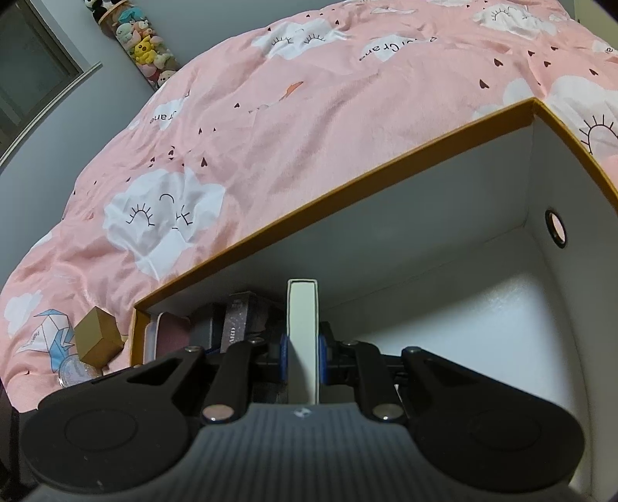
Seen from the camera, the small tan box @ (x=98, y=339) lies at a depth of 29 cm.
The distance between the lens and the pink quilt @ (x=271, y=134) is 30 cm.
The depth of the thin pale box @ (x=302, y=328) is 13 cm.
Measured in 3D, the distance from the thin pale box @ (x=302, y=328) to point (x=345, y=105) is 25 cm.
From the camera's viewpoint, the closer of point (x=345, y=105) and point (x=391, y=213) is point (x=391, y=213).
